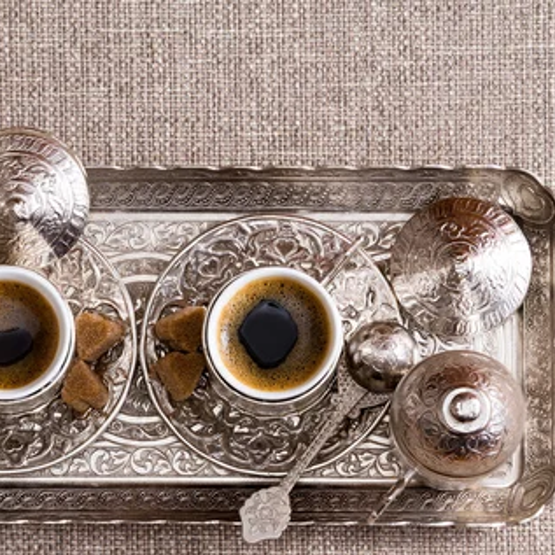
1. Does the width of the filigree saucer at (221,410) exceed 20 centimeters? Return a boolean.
false
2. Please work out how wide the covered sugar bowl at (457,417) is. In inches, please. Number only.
2.3
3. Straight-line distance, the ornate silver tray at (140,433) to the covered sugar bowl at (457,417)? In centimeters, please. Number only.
14.1
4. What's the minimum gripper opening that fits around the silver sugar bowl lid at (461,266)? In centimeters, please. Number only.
6.1
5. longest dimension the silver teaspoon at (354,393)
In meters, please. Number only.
0.116
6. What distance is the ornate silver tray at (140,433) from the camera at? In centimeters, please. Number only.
69.5
